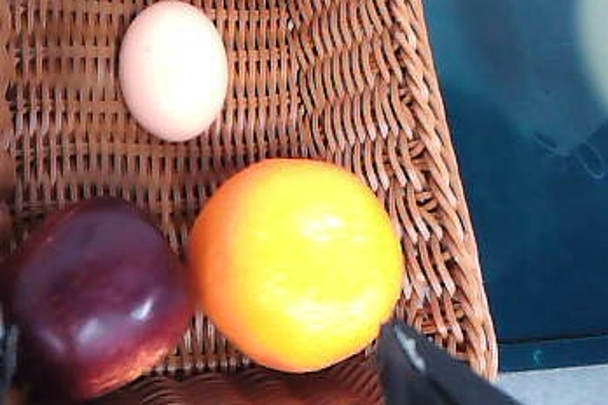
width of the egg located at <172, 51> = 4 cm
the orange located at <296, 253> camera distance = 27 cm
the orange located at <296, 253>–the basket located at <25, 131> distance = 12 cm
